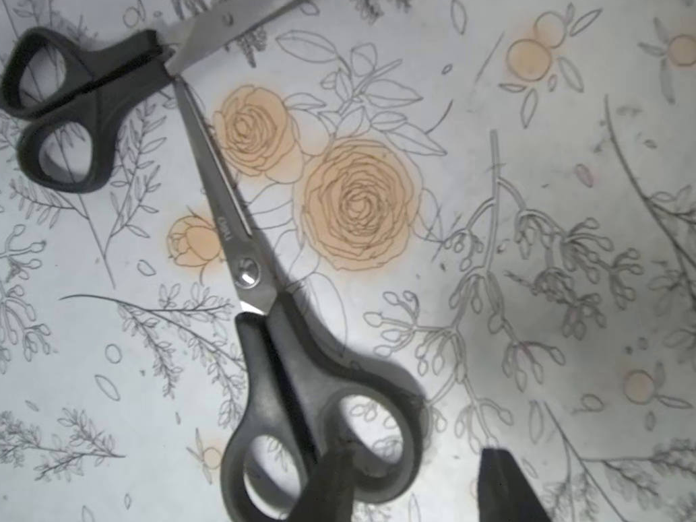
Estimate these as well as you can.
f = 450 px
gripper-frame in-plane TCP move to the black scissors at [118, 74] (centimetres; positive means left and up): [9.8, 6.0]
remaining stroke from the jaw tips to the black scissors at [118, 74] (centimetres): 8.8
